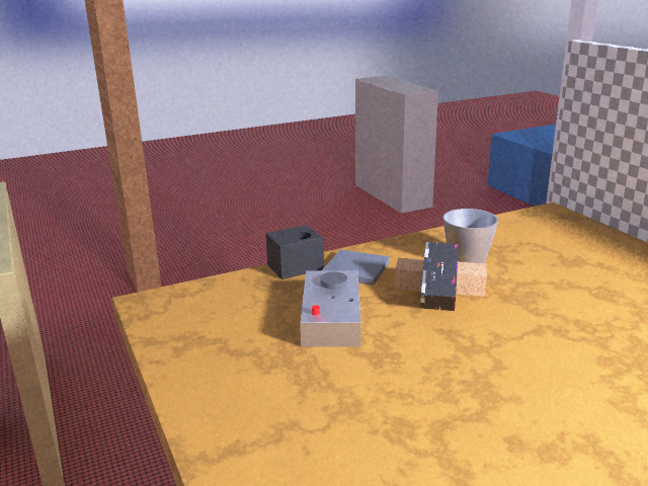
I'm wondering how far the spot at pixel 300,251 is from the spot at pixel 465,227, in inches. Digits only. 10.2
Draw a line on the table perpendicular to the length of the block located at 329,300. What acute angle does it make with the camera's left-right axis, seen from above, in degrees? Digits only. 2
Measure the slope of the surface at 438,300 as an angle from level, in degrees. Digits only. 59
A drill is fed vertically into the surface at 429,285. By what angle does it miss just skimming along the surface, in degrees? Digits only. 57
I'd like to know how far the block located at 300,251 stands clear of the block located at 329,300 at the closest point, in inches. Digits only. 2.1
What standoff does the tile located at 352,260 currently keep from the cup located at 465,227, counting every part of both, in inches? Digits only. 3.4
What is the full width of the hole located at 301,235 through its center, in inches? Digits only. 1.1
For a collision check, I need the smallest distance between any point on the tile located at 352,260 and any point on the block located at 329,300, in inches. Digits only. 1.1
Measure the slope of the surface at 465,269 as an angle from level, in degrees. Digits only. 1
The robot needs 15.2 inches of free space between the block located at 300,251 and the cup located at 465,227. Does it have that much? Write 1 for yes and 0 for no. 0
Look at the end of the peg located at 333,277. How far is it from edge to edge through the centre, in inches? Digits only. 1.4
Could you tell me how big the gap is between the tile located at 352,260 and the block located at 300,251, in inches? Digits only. 0.2
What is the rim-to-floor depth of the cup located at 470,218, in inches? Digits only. 2.6
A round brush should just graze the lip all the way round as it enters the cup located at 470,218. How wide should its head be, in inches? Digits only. 2.9
